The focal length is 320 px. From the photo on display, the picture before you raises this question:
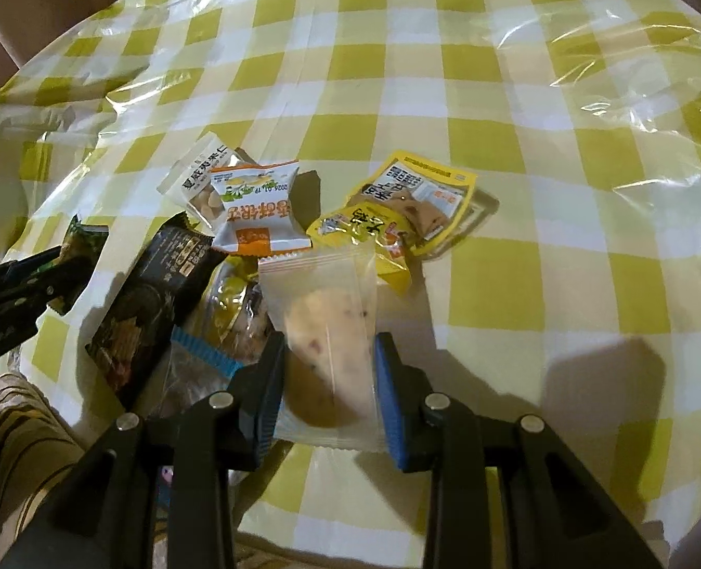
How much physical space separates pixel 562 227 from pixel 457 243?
0.249 ft

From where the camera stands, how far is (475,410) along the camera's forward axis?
0.140 meters

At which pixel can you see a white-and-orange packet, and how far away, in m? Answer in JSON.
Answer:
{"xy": [258, 207], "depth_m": 0.175}

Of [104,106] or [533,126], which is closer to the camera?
[533,126]

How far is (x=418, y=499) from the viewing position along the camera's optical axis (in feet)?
0.415

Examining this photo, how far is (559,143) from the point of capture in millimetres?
195

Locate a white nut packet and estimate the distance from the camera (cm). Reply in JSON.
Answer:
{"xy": [202, 180], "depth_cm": 20.0}

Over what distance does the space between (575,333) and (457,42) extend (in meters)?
0.285

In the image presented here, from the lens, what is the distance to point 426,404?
0.079m

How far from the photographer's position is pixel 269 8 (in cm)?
27.7

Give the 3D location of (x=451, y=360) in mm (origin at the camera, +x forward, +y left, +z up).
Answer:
(152, -50, -38)

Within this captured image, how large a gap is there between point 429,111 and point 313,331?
0.204 m

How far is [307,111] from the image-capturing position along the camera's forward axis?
245 millimetres

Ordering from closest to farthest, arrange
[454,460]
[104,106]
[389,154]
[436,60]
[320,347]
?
[454,460] < [320,347] < [389,154] < [436,60] < [104,106]

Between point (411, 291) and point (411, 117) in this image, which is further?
point (411, 117)

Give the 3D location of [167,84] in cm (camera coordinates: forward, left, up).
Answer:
(30.1, 23.2, 25.3)

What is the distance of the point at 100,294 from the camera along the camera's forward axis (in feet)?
0.655

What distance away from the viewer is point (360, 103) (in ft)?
0.785

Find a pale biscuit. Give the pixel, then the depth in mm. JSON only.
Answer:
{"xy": [326, 331], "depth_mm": 116}

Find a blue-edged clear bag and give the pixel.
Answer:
[194, 374]

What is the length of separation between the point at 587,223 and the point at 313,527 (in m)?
0.241

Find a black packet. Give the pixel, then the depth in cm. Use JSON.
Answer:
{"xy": [154, 290], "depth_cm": 17.6}
